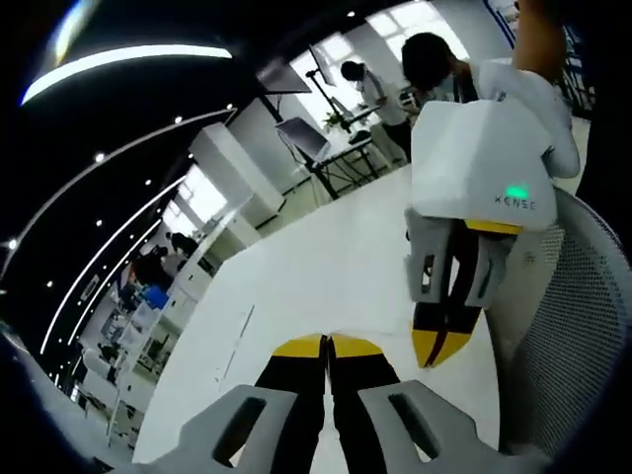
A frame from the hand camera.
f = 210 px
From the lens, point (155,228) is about 17 ft away.
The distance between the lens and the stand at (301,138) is 3 ft.
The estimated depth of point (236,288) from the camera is 3 ft.
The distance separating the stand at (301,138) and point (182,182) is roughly 19 ft.
